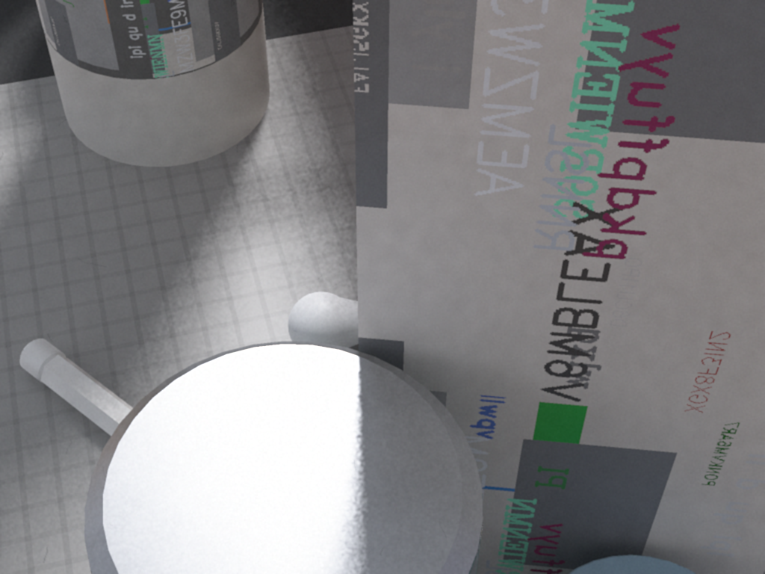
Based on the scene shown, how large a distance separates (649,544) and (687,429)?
5.1 centimetres

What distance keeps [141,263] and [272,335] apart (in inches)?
2.12

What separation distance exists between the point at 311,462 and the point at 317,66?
0.268m

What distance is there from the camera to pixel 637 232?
0.220 meters

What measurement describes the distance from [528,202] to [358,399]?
5.3 cm

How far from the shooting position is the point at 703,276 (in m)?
0.227

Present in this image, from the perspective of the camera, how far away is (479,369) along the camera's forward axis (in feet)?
0.840

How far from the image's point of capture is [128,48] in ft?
1.305

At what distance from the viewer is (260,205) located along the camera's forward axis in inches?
16.79

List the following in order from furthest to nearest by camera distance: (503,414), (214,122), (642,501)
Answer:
(214,122)
(642,501)
(503,414)

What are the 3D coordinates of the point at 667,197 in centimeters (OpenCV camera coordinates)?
(4.9, -1.5, 21.3)

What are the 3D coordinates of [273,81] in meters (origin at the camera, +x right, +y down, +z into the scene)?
(-0.041, -0.078, 0.468)

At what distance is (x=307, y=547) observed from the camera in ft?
0.724

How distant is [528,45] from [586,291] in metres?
0.059

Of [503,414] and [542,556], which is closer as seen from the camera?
[503,414]

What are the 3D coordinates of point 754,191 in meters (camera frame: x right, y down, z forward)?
(0.063, -0.016, 0.210)

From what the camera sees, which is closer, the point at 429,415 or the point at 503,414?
the point at 429,415

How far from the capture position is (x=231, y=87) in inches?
16.79

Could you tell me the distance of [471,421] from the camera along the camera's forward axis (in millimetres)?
271

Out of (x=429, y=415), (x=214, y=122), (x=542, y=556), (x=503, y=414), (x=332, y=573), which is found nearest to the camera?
(x=332, y=573)

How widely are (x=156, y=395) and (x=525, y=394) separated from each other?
0.251 ft

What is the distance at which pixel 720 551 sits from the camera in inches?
11.91

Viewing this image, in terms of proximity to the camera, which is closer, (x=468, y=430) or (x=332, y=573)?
(x=332, y=573)
